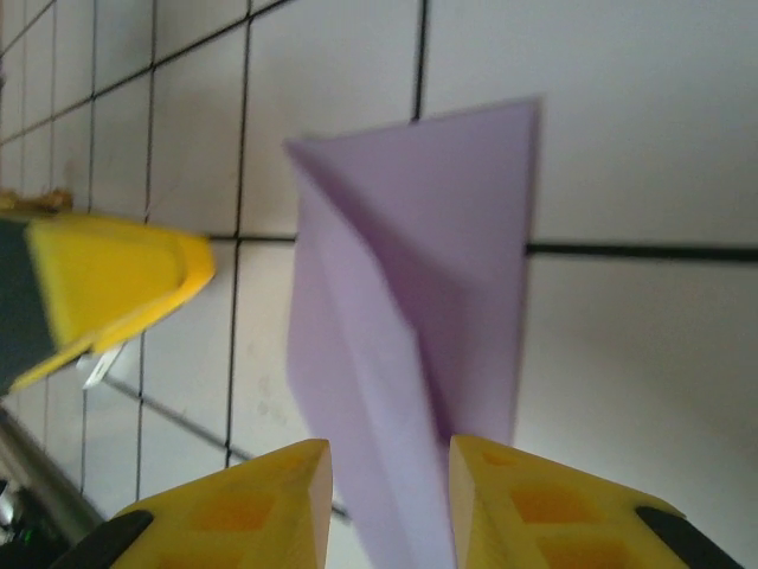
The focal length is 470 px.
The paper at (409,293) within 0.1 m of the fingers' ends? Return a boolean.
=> True
